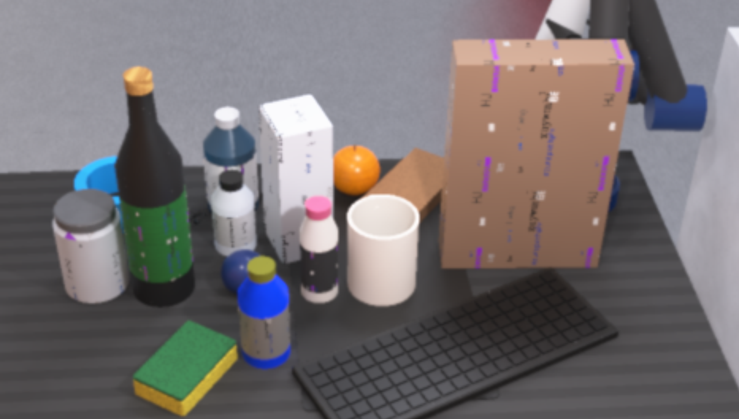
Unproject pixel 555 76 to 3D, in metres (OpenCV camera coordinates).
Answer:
(0.204, -0.145, 1.279)

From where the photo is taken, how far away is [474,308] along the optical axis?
1.368m

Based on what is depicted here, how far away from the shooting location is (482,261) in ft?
4.723

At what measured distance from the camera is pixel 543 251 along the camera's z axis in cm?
143.3

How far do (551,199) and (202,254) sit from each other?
439mm

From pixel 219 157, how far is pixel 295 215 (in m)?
0.133

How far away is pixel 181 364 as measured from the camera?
50.01 inches

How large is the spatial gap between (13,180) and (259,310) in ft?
1.692

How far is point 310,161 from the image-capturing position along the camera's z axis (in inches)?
53.83

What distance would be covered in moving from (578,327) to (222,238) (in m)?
0.446

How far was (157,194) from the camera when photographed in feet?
4.210

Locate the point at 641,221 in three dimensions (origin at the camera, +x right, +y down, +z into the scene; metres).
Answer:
(0.355, 0.016, 1.530)

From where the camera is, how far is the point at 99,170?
152.9cm

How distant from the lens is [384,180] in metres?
1.552

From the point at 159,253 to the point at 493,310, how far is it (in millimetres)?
395

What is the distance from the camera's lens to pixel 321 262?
4.442 feet

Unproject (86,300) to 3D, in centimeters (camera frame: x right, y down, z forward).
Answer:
(-33.8, 10.9, 137.8)
